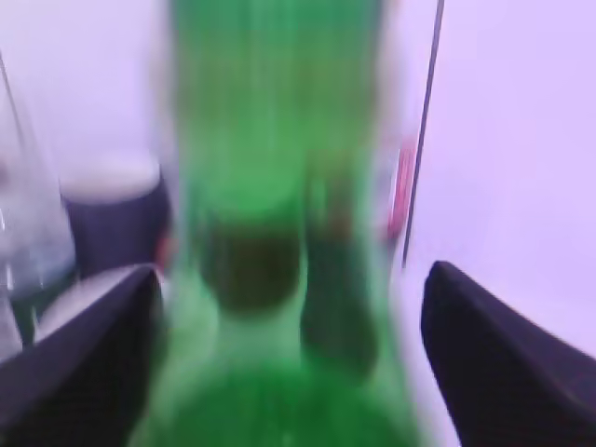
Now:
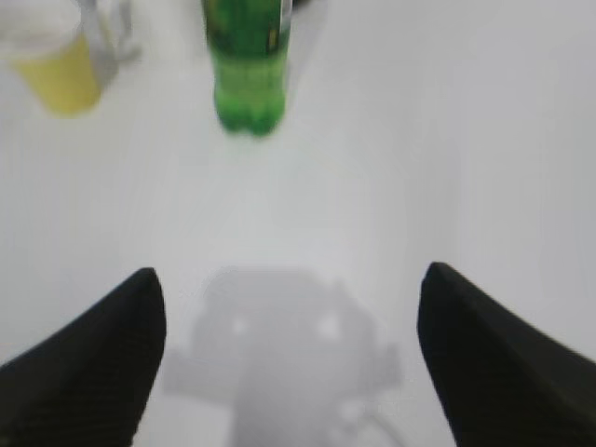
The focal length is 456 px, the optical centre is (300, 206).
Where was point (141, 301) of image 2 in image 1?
on the gripper
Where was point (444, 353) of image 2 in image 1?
on the gripper
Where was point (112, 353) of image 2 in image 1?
on the gripper
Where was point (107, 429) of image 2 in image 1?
on the gripper
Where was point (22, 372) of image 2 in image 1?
on the gripper
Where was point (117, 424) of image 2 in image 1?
on the gripper
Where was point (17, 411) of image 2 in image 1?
on the gripper
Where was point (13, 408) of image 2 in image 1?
on the gripper
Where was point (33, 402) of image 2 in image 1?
on the gripper
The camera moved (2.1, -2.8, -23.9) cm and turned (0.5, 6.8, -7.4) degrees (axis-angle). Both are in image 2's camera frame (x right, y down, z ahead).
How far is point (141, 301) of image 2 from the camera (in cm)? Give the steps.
Match in image 1: it moves with the camera, so can't triangulate
Estimated depth ≈ 10.3 cm
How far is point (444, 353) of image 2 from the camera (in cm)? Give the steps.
Match in image 1: it moves with the camera, so can't triangulate
Estimated depth ≈ 10.5 cm
